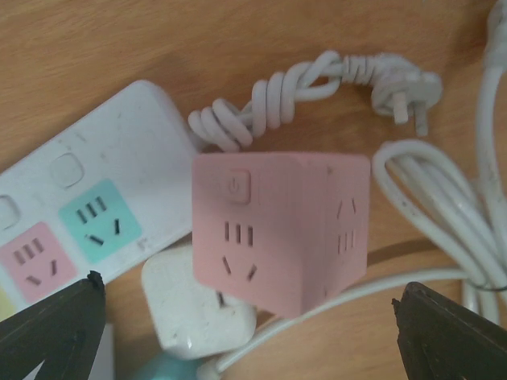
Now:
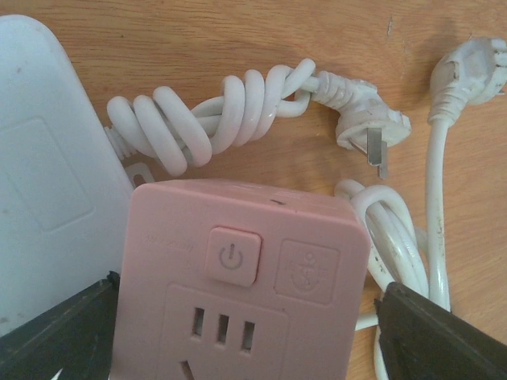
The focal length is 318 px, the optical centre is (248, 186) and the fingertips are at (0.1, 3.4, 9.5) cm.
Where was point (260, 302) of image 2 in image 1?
[253, 213]
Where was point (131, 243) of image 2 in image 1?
[193, 189]
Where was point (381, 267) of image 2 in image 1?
[413, 212]
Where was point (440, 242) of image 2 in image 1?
[493, 188]
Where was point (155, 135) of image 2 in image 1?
[212, 131]
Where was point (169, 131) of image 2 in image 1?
[220, 127]
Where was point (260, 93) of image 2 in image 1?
[277, 89]
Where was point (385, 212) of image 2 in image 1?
[417, 164]
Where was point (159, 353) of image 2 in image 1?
[212, 254]
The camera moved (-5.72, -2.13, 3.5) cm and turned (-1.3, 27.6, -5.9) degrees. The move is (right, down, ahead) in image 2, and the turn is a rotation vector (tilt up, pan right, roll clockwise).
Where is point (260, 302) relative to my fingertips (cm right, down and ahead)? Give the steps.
Match in image 1: (253, 213)
Lens distortion: small
Without the rotation = (253, 213) rotated by (1.3, -27.6, 5.9) degrees = (86, 200)
Shift in x = 86 − 260 = -174 px
Pixels from centre = 86 − 248 = -162 px
Depth = (focal length × move right − pixels from centre × move ahead) / shift = (318 × (-5.72) − (-162) × 3.5) / (-174) = (-1818.96 − (-567)) / (-174) = -1251.96 / (-174) = 7.2 cm
Right of the camera = (x − centre x) × depth / focal length = (260 − 248) × 7.2 / 318 = 0.3 cm
Down from the camera = (y − centre y) × depth / focal length = (302 − 186) × 7.2 / 318 = 2.6 cm
Offset = (right, down, depth) − fingertips = (0.3, 2.6, 7.2) − (0.1, 3.4, 9.5) = (0.2, -0.8, -2.3) cm
If I closed now, would that point be between the fingertips? maybe
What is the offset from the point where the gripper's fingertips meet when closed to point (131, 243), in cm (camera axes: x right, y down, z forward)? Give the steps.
Match in image 1: (193, 189)
Lens distortion: small
Without the rotation = (193, 189) rotated by (1.3, -27.6, 5.9) degrees = (5, 165)
Shift in x = 5 − 131 = -126 px
Pixels from centre = 5 − 248 = -243 px
Depth = (focal length × move right − pixels from centre × move ahead) / shift = (318 × (-5.72) − (-243) × 3.5) / (-126) = (-1818.96 − (-850.5)) / (-126) = -968.46 / (-126) = 7.7 cm
Right of the camera = (x − centre x) × depth / focal length = (131 − 248) × 7.7 / 318 = -2.8 cm
Down from the camera = (y − centre y) × depth / focal length = (243 − 186) × 7.7 / 318 = 1.4 cm
Offset = (right, down, depth) − fingertips = (-2.8, 1.4, 7.7) − (0.1, 3.4, 9.5) = (-2.9, -2.0, -1.8) cm
If I closed now, would that point be between the fingertips? no
